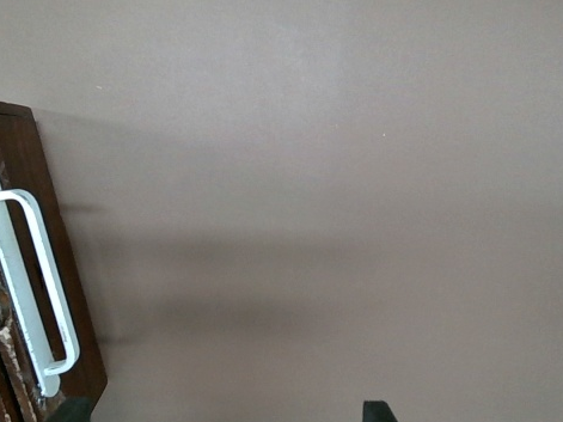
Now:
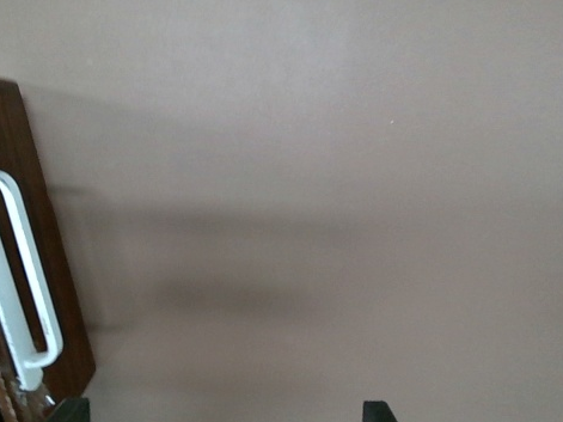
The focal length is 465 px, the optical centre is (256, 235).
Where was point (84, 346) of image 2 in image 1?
[96, 357]
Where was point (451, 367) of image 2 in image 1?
[451, 368]
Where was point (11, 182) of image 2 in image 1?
[31, 198]
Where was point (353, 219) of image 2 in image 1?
[350, 227]
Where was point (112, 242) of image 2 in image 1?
[122, 256]
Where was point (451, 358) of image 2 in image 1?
[450, 359]
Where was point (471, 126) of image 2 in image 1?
[458, 136]
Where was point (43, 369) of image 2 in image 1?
[60, 376]
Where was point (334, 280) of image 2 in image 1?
[334, 287]
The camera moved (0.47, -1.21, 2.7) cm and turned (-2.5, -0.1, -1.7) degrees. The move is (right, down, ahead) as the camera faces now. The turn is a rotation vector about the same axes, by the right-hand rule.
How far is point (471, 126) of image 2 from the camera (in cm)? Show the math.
In image 1: (458, 136)
Lens distortion: small
With the camera's turn undone = (458, 136) rotated by (2.5, 0.1, 1.7) degrees = (464, 121)
Shift in x = 464 − 471 = -7 px, too small to triangulate
Depth by eye ≈ 51.6 cm
